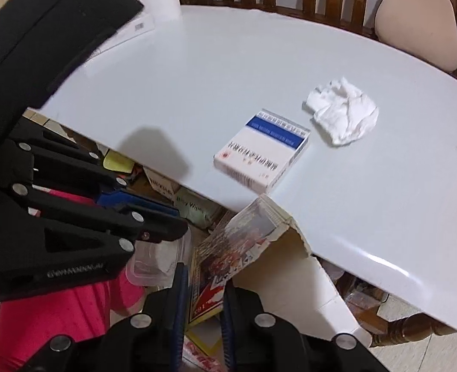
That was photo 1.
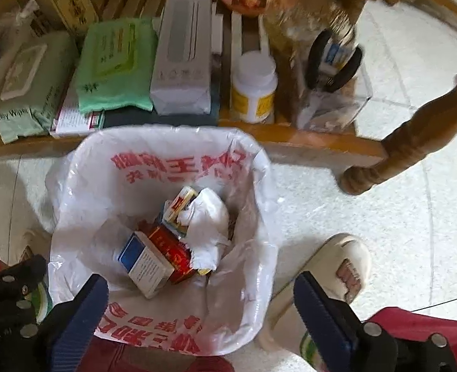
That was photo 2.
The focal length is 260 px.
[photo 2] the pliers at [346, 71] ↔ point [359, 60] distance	2cm
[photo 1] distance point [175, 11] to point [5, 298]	65cm
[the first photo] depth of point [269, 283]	11cm
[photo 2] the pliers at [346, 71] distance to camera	26cm
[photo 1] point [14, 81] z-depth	4cm
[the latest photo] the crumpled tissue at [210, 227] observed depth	36cm
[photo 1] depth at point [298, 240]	12cm
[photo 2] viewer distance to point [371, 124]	52cm
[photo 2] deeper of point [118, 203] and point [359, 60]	point [118, 203]
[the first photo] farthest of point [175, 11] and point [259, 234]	point [175, 11]
